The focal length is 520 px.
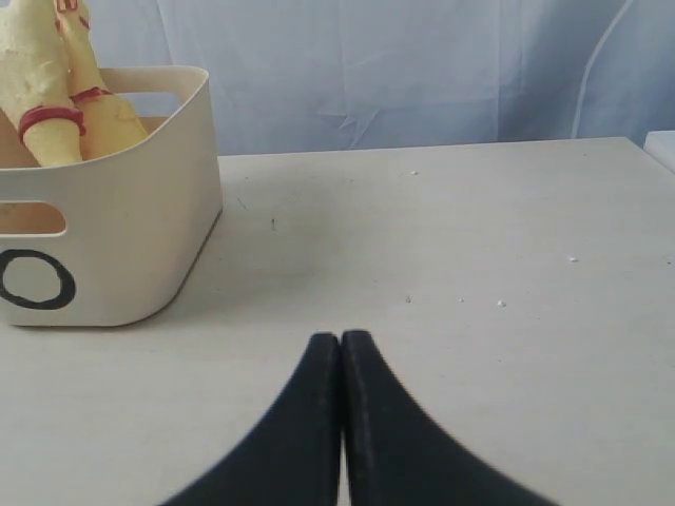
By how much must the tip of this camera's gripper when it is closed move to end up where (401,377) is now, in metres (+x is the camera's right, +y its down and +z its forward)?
(0.043, 0.067, 0.240)

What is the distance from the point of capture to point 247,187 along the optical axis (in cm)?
61.7

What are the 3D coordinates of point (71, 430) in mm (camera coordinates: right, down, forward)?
(-170, 128, 338)

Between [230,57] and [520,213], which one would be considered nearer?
[520,213]

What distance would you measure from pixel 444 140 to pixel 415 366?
48.8 centimetres

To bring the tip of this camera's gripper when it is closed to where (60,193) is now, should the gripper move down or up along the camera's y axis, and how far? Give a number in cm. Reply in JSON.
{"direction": "up", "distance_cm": 5.8}

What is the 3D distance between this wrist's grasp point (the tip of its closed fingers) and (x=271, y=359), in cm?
27.1

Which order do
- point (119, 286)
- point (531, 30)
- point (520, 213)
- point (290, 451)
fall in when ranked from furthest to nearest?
point (531, 30) → point (520, 213) → point (119, 286) → point (290, 451)

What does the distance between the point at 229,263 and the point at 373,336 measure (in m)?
0.166

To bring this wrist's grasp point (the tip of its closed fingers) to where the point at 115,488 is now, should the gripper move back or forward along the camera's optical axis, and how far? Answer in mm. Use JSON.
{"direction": "forward", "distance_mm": 182}

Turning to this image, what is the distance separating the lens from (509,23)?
696 millimetres

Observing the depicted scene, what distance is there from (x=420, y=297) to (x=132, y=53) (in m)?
0.562

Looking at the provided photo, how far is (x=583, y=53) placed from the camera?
0.712 metres

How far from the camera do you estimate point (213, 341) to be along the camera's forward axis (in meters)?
0.401

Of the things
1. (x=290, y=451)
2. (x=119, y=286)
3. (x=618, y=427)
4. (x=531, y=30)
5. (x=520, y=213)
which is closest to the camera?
(x=290, y=451)

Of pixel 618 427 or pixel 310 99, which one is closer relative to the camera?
pixel 618 427

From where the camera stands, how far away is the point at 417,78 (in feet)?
2.420

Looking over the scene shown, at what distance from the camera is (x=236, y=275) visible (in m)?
0.471

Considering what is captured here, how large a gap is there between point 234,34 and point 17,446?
56.4 cm

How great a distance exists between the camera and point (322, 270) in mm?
470

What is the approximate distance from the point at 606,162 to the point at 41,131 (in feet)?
1.912

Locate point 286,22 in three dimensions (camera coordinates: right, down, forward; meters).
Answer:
(-0.067, -0.282, 0.706)

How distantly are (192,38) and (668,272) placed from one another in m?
0.630

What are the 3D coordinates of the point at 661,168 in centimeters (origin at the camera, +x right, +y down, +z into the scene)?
(36.9, -7.2, 59.5)

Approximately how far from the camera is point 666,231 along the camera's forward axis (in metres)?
0.491

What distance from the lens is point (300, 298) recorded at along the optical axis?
438mm

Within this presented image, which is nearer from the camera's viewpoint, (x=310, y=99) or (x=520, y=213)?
(x=520, y=213)
